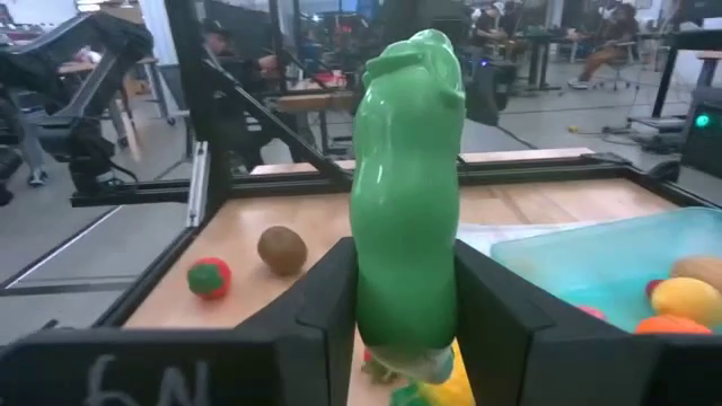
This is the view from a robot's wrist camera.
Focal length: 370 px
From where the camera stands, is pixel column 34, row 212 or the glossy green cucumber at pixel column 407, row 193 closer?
The glossy green cucumber at pixel column 407, row 193

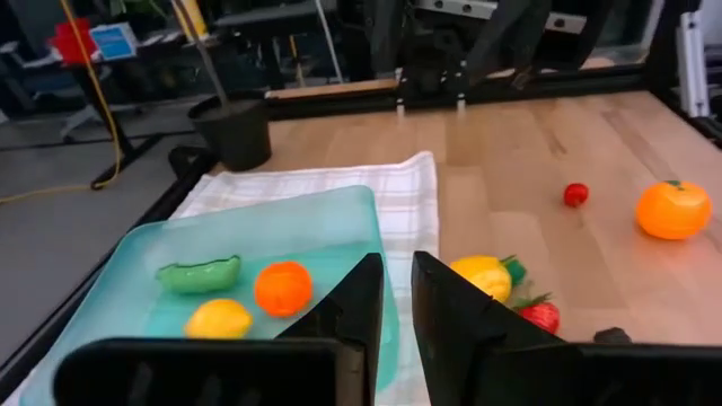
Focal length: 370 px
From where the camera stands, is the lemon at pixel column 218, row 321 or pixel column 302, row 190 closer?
The lemon at pixel column 218, row 321

